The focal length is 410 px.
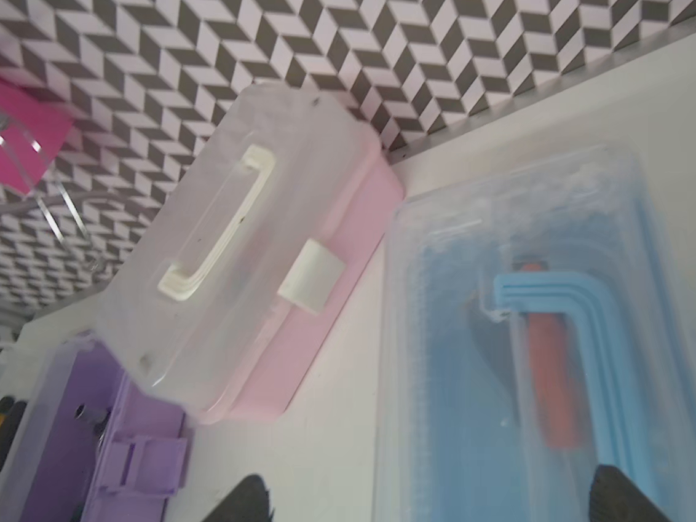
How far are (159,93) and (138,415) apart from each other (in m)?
0.295

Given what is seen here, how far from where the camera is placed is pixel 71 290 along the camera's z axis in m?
0.726

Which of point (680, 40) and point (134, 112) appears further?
point (134, 112)

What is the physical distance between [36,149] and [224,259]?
0.267 metres

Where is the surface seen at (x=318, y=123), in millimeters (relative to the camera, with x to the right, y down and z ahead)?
(-21, -102, 330)

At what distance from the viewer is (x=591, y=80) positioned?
37.0 cm

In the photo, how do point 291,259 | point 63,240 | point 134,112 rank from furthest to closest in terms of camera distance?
point 63,240 → point 134,112 → point 291,259

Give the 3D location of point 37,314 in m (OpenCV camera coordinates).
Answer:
(-0.527, 0.085, 0.761)

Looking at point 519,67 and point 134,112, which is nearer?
point 519,67

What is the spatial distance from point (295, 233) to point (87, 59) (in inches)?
10.01

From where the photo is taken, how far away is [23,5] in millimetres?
363

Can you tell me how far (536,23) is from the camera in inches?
13.56

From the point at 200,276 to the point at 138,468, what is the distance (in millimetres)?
237

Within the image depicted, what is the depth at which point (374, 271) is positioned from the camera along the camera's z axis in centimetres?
39.9

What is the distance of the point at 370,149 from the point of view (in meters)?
0.369

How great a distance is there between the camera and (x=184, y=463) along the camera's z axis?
1.355 ft

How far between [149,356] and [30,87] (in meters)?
0.303

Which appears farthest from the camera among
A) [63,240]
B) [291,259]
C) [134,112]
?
[63,240]

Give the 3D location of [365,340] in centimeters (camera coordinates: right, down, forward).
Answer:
(1.8, 6.5, 36.8)

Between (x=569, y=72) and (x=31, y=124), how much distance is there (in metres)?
0.520

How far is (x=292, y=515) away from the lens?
0.333m

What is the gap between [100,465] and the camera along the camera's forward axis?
406mm

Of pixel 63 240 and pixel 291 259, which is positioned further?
pixel 63 240
